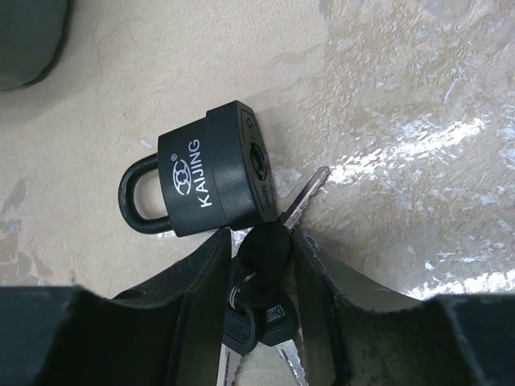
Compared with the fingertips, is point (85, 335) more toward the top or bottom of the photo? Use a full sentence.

Point (85, 335) is nearer the bottom of the photo than the fingertips.

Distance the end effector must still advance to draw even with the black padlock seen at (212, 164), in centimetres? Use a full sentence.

Moving straight along its axis, the tool tip reaches the level of the black padlock seen at (212, 164) after 1.8 centimetres.

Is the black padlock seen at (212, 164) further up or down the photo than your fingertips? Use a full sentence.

In the photo, the black padlock seen at (212, 164) appears further up.

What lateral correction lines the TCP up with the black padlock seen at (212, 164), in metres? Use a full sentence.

The horizontal offset in the image from the tool tip to the black padlock seen at (212, 164) is 0.021 metres to the left.

